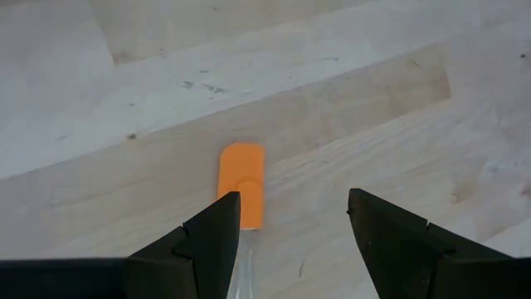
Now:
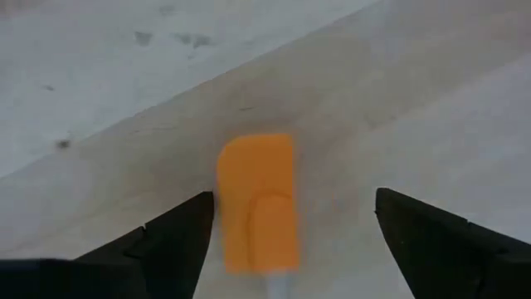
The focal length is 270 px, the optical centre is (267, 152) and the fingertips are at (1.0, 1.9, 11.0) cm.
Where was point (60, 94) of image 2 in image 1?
[134, 108]
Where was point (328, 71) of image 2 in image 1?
[286, 114]
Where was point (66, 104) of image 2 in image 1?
[138, 114]
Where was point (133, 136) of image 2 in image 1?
[172, 137]
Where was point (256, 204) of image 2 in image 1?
[241, 185]
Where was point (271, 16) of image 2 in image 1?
[260, 81]
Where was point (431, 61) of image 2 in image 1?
[343, 116]
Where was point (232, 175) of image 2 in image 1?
[228, 166]
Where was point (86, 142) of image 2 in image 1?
[145, 137]
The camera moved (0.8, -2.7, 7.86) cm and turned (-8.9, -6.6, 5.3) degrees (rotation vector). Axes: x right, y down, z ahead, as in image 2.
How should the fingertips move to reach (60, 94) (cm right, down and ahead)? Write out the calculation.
Match in image 1: (134, 108)
Lens distortion: small
Corrected for the turn = (134, 108) rotated by (8.9, 6.6, -5.3) degrees = (162, 78)
Shift in x = 162 − 60 = 102 px
Pixels from centre = 162 − 267 = -105 px
Depth = (focal length × move right − pixels from centre × move ahead) / shift = (270 × 0.8 − (-105) × 7.86) / 102 = (216 − (-825.3)) / 102 = 1041.3 / 102 = 10.2 cm
Right of the camera ≈ -8.0 cm
Down from the camera ≈ -2.2 cm
From the fingertips = (right, down, depth) − fingertips = (-8.0, -2.2, 10.2) − (1.0, 1.9, 11.0) = (-9.0, -4.1, -0.8) cm
Between the fingers? no
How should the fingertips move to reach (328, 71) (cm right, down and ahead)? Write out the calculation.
Match in image 1: (286, 114)
Lens distortion: small, but the shift is too small to rely on once the turn is undone
Estimated depth ≈ 11.2 cm
Right of the camera = (x − centre x) × depth / focal length = (328 − 267) × 11.2 / 270 = 2.5 cm
Down from the camera = (y − centre y) × depth / focal length = (71 − 152) × 11.2 / 270 = -3.4 cm
From the fingertips = (right, down, depth) − fingertips = (2.5, -3.4, 11.2) − (1.0, 1.9, 11.0) = (1.5, -5.3, 0.2) cm
Between the fingers? no
